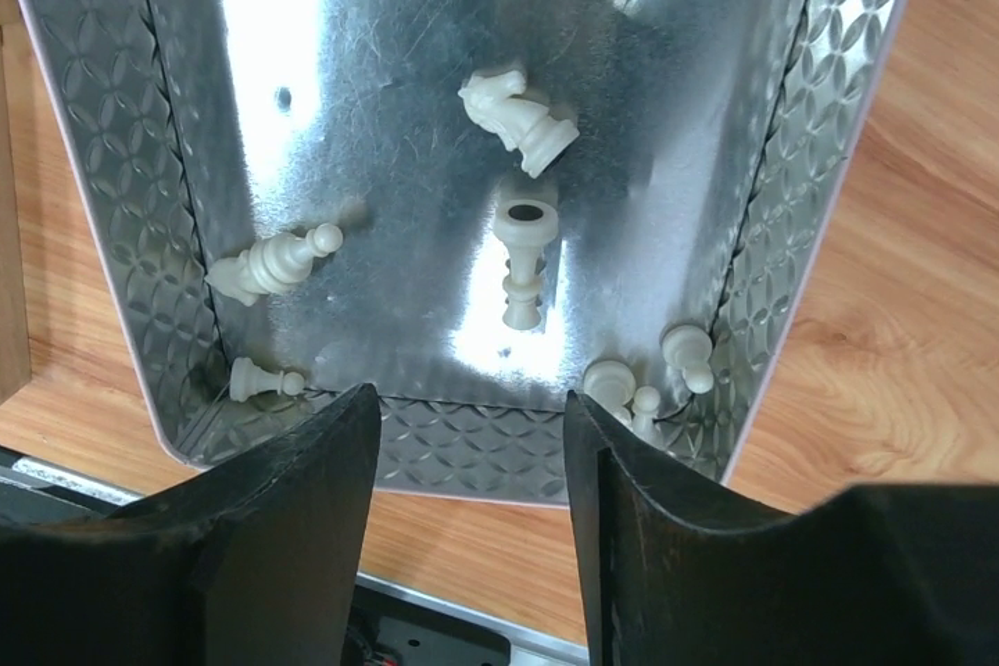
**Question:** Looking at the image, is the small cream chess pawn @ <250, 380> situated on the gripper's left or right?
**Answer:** left

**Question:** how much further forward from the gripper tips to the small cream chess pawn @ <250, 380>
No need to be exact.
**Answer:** 37 mm

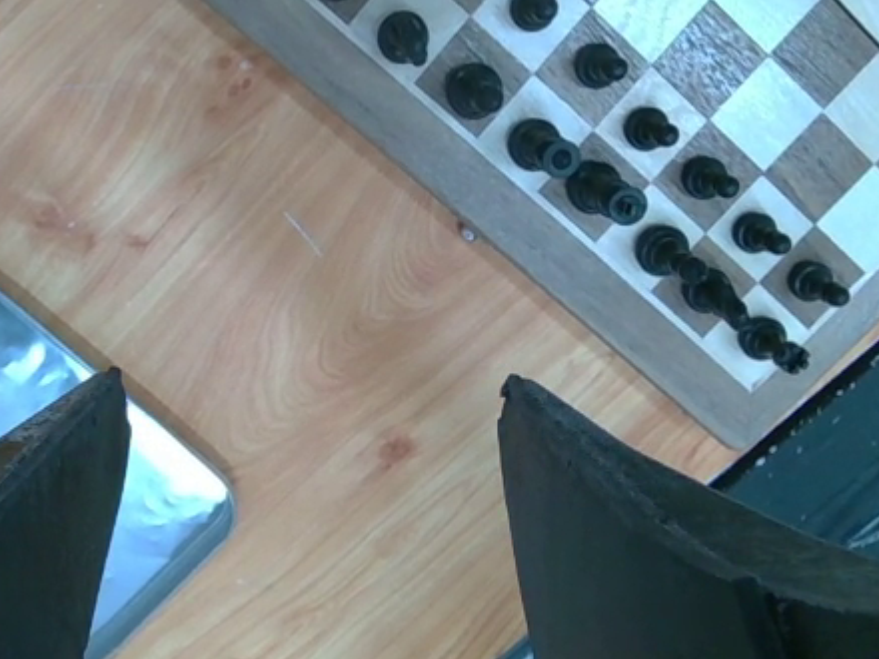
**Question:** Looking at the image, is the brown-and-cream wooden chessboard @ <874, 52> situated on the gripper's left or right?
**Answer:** right

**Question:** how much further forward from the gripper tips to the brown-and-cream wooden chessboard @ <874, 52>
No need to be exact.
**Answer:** 183 mm

